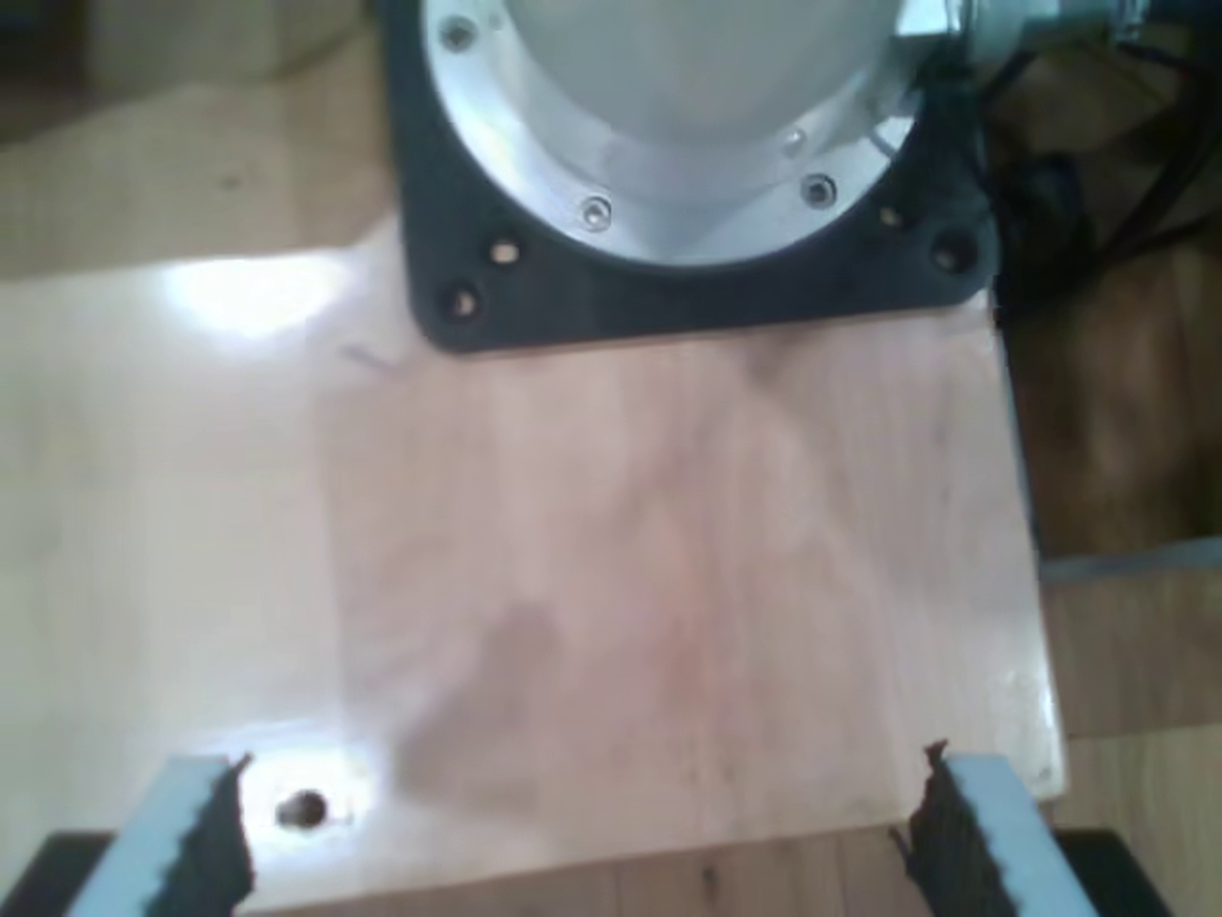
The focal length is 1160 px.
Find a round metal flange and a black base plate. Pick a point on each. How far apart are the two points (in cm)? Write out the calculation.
Round metal flange: at (663, 201), depth ~ 25.1 cm
Black base plate: at (566, 295), depth ~ 28.6 cm
Difference in the image plane ~ 2.7 cm
Depth difference = 28.6 - 25.1 = 3.5 cm
Total distance = sqrt(difference in the image plane**2 + depth difference**2) = sqrt(2.7**2 + 3.5**2) = 4.4 cm
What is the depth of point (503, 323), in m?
0.28
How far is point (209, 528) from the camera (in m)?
0.28
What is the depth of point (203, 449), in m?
0.28
